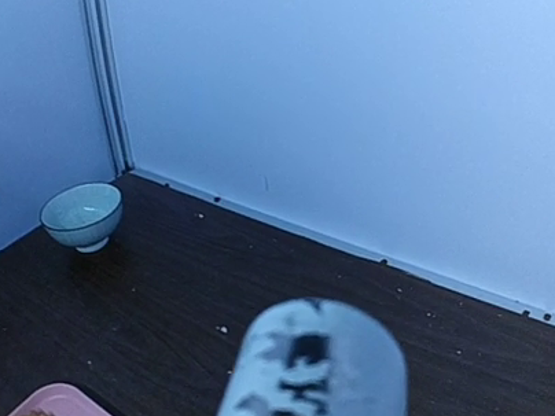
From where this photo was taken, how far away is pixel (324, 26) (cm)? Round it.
47 cm
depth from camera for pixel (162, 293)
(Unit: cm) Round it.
51 cm
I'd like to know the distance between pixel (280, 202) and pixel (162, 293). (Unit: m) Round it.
0.21 m
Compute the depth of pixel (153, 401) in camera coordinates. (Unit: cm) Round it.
39 cm
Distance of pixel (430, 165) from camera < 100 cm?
Yep
